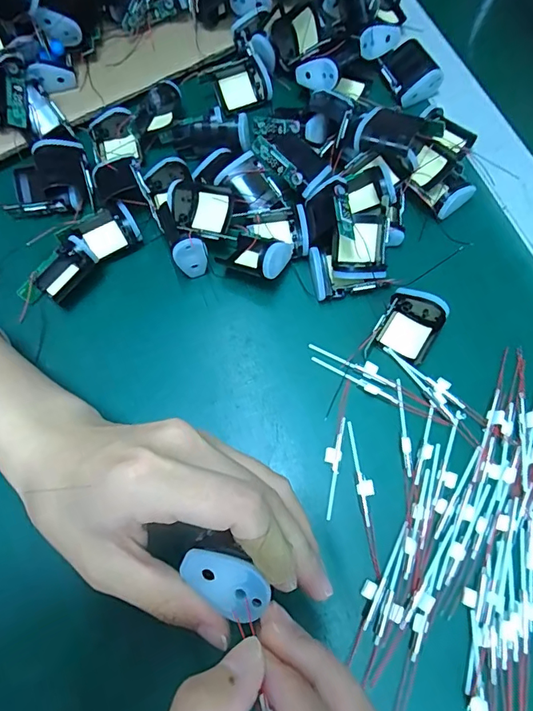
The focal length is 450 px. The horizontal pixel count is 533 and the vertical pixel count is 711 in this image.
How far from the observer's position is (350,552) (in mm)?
251

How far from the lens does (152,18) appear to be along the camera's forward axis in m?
0.381

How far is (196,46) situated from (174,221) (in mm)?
178

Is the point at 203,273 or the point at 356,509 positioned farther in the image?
the point at 203,273

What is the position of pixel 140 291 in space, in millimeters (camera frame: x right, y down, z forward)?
(-90, -46, 323)

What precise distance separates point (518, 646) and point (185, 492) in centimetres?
20.1

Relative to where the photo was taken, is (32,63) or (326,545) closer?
(326,545)

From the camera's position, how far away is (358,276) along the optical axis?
296 mm

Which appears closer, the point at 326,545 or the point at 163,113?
the point at 326,545

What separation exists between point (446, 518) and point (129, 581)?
17.6 centimetres

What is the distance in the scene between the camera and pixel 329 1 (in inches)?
15.39

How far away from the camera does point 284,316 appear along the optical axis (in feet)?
1.003

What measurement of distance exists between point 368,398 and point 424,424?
37 millimetres

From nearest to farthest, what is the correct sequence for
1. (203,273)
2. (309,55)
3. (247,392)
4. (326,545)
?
(326,545)
(247,392)
(203,273)
(309,55)

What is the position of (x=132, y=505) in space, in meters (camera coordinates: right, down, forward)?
(-0.046, 0.052, 0.157)

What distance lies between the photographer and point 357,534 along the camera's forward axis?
25.4 centimetres

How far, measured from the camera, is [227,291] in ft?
1.032

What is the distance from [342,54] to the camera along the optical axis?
35.4 centimetres

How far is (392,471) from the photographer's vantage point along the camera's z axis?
0.266m

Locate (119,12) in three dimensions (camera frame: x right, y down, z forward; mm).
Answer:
(-123, -287, 377)

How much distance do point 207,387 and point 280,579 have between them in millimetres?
147

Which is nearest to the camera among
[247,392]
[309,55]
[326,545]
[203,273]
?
[326,545]

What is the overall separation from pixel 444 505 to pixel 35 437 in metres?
0.218
